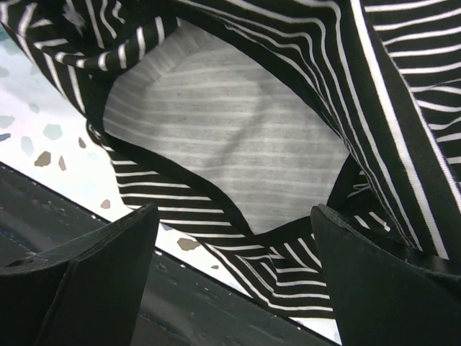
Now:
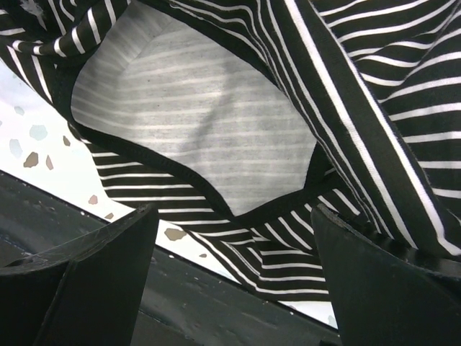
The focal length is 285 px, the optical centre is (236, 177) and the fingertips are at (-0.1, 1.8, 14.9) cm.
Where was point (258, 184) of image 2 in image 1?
[279, 203]
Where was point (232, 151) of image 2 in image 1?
[256, 170]
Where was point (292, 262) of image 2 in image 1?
[304, 280]
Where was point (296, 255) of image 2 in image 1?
[309, 273]
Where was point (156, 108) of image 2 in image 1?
[183, 121]
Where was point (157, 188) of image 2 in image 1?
[175, 199]
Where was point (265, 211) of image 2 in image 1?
[285, 231]
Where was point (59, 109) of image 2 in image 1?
[90, 120]
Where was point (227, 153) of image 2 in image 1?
[251, 171]
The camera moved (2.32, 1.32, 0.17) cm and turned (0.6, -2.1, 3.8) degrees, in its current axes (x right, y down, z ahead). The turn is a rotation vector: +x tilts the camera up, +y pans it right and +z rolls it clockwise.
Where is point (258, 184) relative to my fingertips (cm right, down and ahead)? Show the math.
Same point in image 1: (279, 203)
Lens distortion: small
With the camera's turn undone = (279, 203) rotated by (-0.6, 2.1, -3.8) degrees = (292, 203)
Disparity in x = 292 − 258 = 34 px
Pixels from centre = 292 − 236 = 56 px
Depth = (focal length × move right − pixels from centre × move ahead) / disparity = (285 × 2.32 − 56 × 0.17) / 34 = (661.2 − 9.52) / 34 = 651.68 / 34 = 19.2 cm
Right of the camera = (x − centre x) × depth / focal length = (258 − 236) × 19.2 / 285 = 1.5 cm
Down from the camera = (y − centre y) × depth / focal length = (184 − 177) × 19.2 / 285 = 0.5 cm
From the fingertips = (right, down, depth) − fingertips = (1.5, 0.5, 19.2) − (-0.1, 1.8, 14.9) = (1.6, -1.3, 4.3) cm
If I closed now, would that point be between the fingertips? no
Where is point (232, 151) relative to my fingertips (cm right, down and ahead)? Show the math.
Same point in image 1: (256, 170)
Lens distortion: small
With the camera's turn undone = (256, 170) rotated by (-0.6, 2.1, -3.8) degrees = (266, 171)
Disparity in x = 266 − 232 = 34 px
Pixels from centre = 266 − 236 = 30 px
Depth = (focal length × move right − pixels from centre × move ahead) / disparity = (285 × 2.32 − 30 × 0.17) / 34 = (661.2 − 5.1) / 34 = 656.1 / 34 = 19.3 cm
Right of the camera = (x − centre x) × depth / focal length = (232 − 236) × 19.3 / 285 = -0.3 cm
Down from the camera = (y − centre y) × depth / focal length = (151 − 177) × 19.3 / 285 = -1.8 cm
From the fingertips = (right, down, depth) − fingertips = (-0.3, -1.8, 19.3) − (-0.1, 1.8, 14.9) = (-0.2, -3.6, 4.4) cm
If I closed now, would that point be between the fingertips? no
